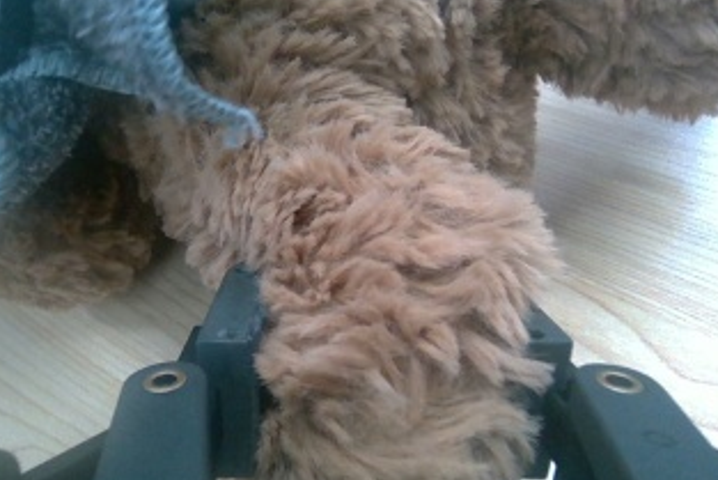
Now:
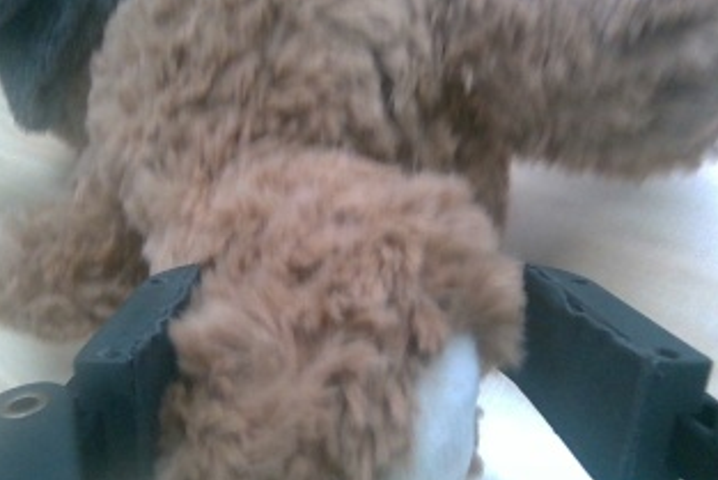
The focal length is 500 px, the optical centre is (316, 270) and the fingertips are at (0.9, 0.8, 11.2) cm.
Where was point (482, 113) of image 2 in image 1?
[543, 33]
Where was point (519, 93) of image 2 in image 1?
[594, 6]
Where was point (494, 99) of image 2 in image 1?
[563, 14]
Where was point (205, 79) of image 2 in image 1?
out of view
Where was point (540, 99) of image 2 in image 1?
[618, 12]
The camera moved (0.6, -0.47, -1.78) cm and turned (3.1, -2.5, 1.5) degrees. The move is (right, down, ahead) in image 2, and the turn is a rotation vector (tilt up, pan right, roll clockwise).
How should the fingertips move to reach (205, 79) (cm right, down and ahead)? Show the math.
Same point in image 1: out of view, so can't triangulate
Depth by eye ≈ 10.2 cm
Right of the camera = (x - centre x) · depth / focal length = (205 - 316) · 10.2 / 500 = -2.3 cm
Down from the camera = (y - centre y) · depth / focal length = (79 - 270) · 10.2 / 500 = -3.9 cm
Offset = (right, down, depth) - fingertips = (-2.3, -3.9, 10.2) - (0.9, 0.8, 11.2) = (-3.2, -4.7, -1.0) cm
Between the fingers? no
